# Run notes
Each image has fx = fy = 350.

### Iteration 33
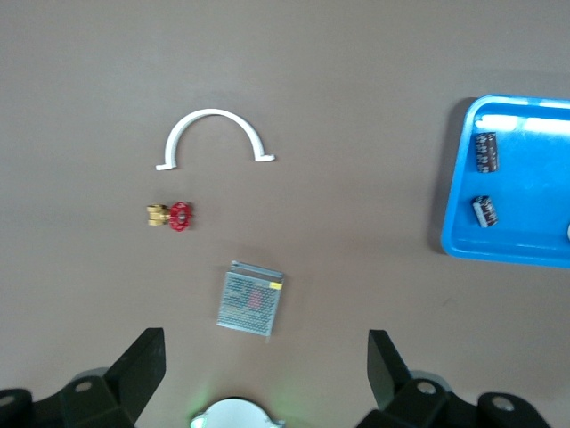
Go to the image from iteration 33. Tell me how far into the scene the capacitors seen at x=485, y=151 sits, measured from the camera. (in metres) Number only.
0.539


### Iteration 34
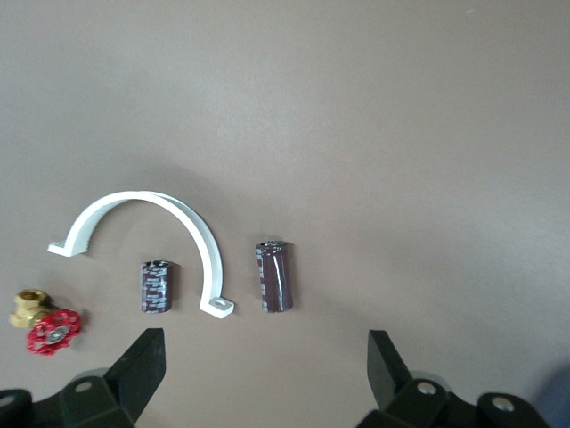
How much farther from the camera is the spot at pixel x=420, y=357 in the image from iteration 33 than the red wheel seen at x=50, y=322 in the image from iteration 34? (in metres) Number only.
0.318


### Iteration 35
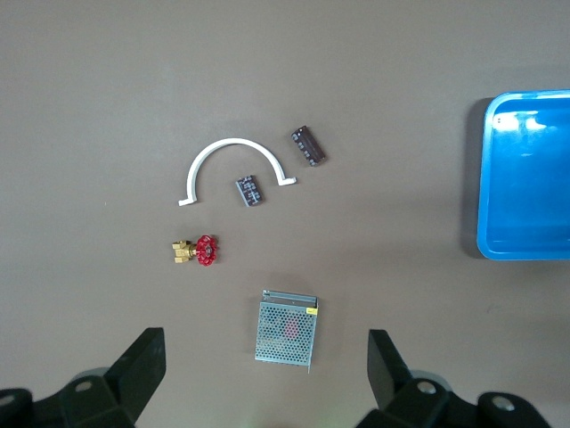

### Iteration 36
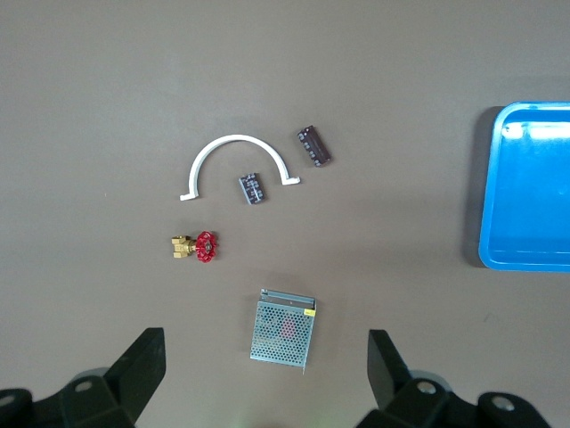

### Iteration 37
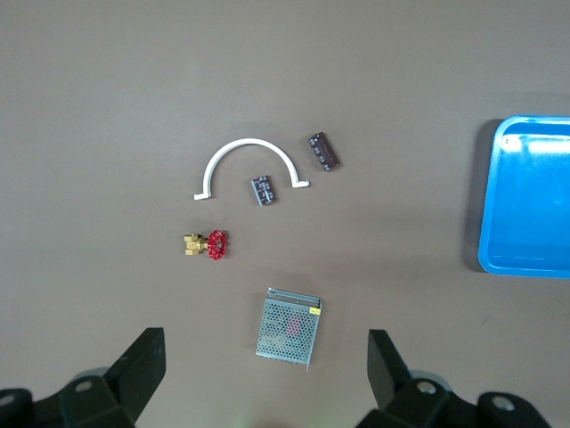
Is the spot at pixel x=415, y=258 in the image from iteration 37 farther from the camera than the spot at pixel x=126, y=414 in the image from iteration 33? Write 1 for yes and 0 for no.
1

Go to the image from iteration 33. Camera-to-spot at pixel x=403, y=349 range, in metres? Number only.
0.661

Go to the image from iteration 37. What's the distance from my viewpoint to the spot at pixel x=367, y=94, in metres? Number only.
0.579

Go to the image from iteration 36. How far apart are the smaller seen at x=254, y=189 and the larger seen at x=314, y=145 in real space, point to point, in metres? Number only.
0.118

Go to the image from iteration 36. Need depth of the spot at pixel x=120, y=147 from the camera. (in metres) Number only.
0.585

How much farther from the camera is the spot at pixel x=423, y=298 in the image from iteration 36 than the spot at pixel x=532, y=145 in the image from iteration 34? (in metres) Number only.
0.319

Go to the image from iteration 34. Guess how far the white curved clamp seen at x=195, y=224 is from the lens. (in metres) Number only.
0.322

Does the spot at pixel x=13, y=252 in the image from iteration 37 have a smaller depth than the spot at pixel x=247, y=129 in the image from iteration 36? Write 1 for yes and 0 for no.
0

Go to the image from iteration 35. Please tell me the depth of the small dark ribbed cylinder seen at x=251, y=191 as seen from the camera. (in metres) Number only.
0.567

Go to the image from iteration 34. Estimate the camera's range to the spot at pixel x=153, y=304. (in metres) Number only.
0.333

